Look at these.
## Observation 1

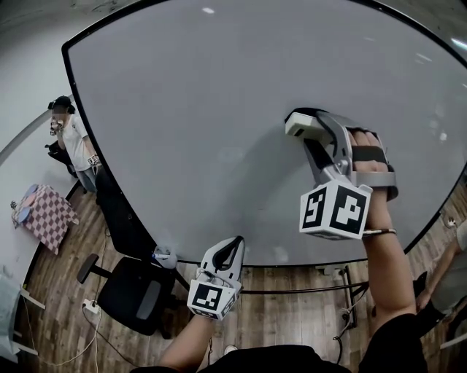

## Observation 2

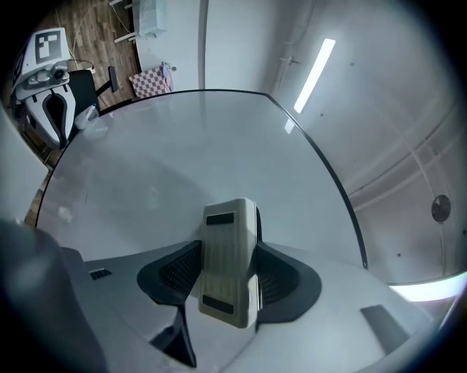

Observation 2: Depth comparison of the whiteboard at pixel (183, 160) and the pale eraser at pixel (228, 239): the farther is the whiteboard.
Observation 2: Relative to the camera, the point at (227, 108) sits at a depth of 11 inches.
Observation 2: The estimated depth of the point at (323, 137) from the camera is 57 inches.
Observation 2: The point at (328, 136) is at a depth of 53 inches.
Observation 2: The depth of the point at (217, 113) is 10 inches.
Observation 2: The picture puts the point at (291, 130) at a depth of 10 inches.
